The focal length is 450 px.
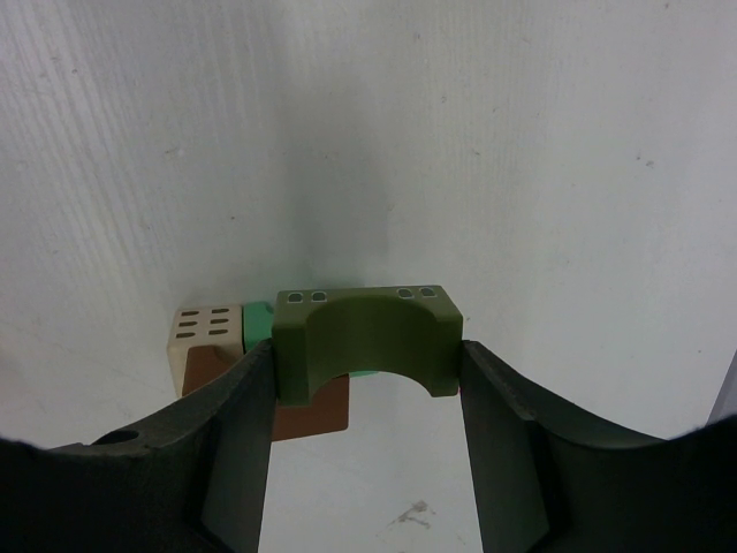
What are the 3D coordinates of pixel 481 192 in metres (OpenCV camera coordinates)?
(0.049, -0.042, 0.212)

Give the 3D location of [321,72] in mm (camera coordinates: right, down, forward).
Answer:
(-21, -80, 171)

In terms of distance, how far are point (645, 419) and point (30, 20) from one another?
16.14 inches

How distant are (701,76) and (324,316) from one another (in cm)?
21.0

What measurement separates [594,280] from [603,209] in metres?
0.044

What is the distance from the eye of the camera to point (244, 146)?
0.177 m

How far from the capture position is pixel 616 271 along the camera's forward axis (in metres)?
0.257

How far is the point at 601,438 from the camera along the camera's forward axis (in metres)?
0.065

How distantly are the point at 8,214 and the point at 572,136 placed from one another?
0.775ft

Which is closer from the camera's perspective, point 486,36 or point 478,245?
point 486,36

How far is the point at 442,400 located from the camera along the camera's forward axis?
0.274m

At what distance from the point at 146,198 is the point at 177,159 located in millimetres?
20

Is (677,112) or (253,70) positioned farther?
(677,112)

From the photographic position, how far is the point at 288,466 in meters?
0.267

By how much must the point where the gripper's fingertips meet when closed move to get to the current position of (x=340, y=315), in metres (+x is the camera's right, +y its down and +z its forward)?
(-0.011, -0.007, 0.002)

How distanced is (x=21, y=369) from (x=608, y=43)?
0.291 metres

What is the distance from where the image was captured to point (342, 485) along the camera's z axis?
287mm

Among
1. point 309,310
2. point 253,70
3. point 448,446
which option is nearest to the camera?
point 309,310

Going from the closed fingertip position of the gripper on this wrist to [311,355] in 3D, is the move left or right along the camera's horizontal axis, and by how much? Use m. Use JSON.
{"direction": "left", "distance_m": 0.020}

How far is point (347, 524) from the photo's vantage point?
30.8 cm

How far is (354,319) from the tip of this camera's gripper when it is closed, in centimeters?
1.0

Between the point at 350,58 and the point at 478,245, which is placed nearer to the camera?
the point at 350,58

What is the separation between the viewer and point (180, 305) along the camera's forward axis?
0.202 m

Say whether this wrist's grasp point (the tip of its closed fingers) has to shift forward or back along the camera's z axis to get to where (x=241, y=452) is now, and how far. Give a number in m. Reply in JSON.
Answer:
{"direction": "back", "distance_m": 0.055}

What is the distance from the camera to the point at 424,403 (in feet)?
0.889

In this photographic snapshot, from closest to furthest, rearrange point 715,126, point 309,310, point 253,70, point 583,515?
point 583,515, point 309,310, point 253,70, point 715,126

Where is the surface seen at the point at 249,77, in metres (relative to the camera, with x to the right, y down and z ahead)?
(-0.047, -0.076, 0.166)
